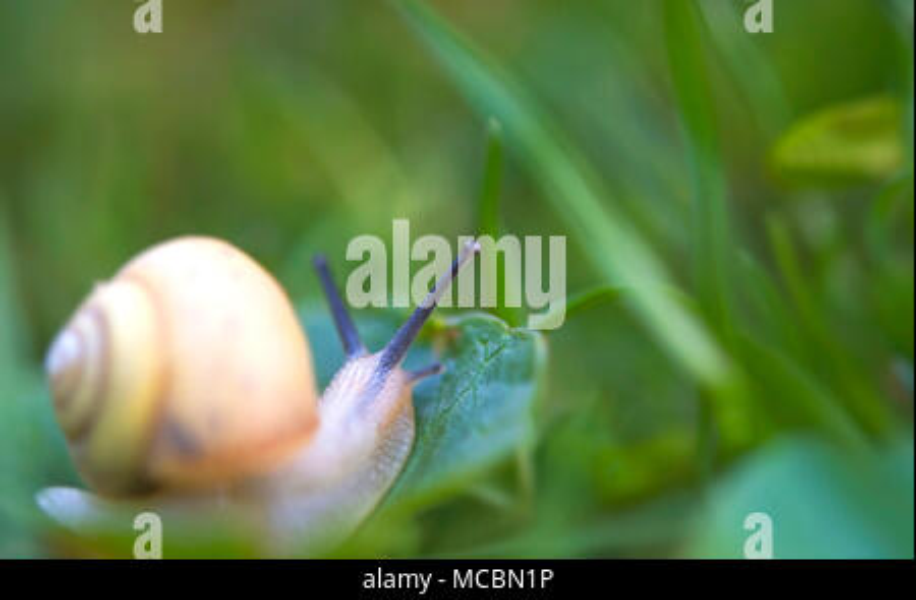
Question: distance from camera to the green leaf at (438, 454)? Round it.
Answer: 0.12 m

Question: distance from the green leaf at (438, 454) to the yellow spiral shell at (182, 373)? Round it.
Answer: 0.02 m

